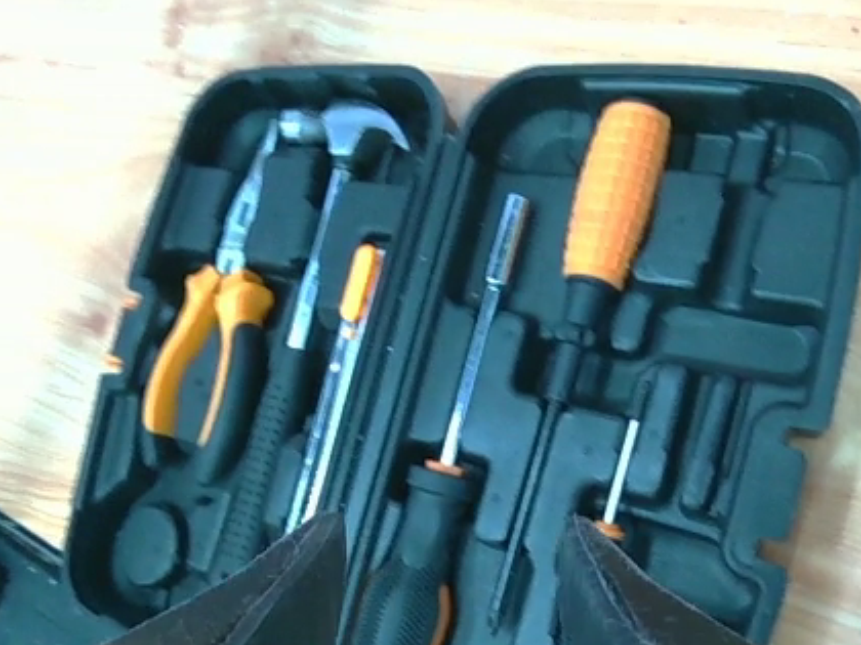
Which side of the image, right or left, is nearer to the case at (798, 132)?
Right

Placing a thin print of this photo face up on a lightbox and looking down, which side would the case at (798, 132) appear on: right or left?
Right

